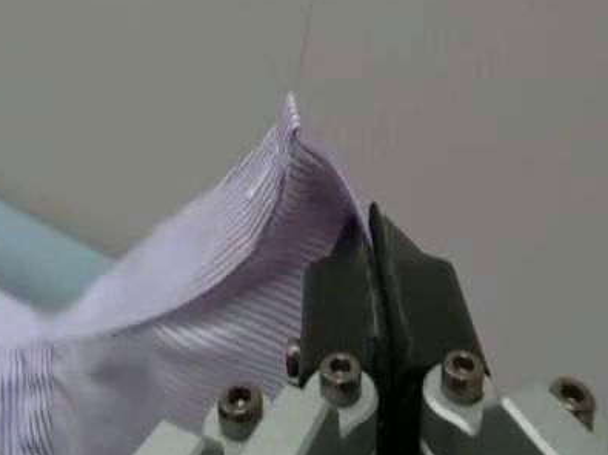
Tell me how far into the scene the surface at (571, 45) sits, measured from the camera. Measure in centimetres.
approx. 47.7 cm

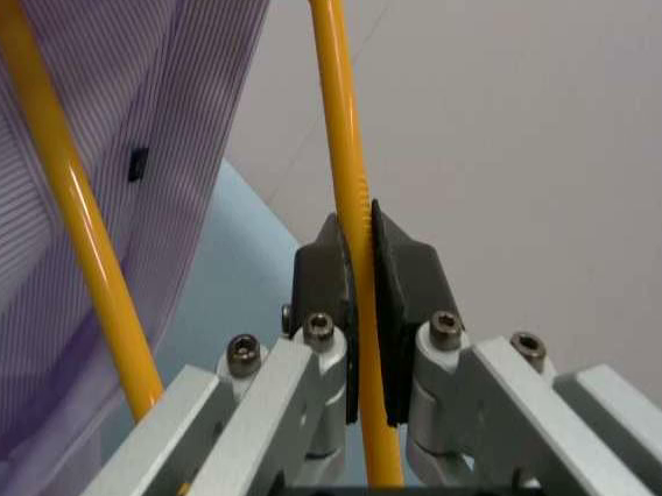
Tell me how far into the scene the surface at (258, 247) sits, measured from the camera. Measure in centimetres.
approx. 54.9 cm

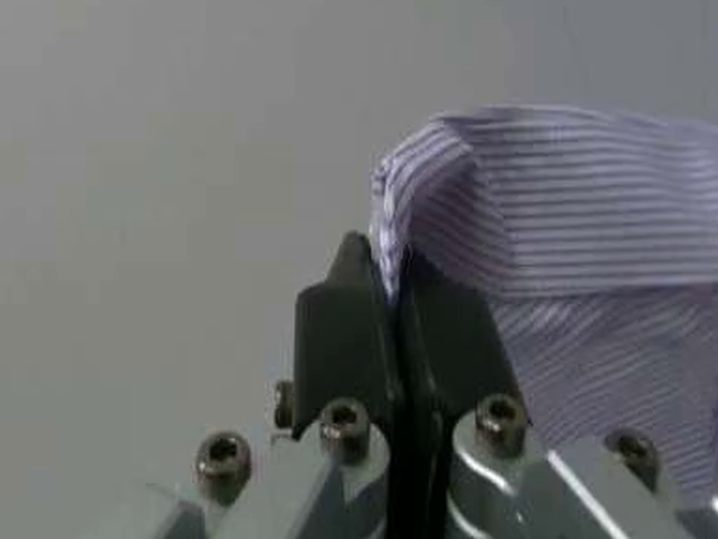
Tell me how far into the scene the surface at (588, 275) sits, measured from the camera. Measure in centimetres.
approx. 16.9 cm

